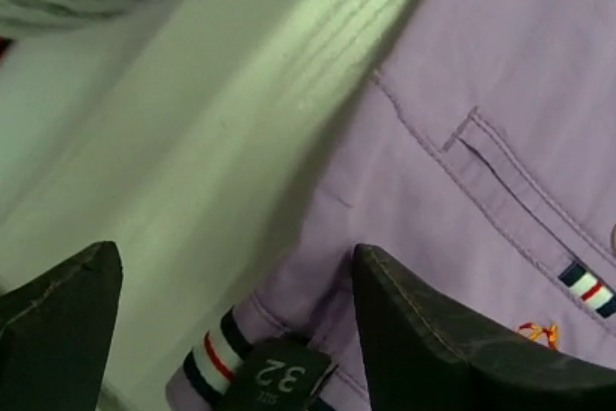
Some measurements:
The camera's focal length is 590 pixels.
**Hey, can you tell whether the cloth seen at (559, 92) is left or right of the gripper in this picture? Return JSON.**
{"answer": "right"}

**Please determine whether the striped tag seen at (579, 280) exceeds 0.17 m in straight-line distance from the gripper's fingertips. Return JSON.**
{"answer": false}

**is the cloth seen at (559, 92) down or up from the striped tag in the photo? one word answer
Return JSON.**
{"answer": "up"}

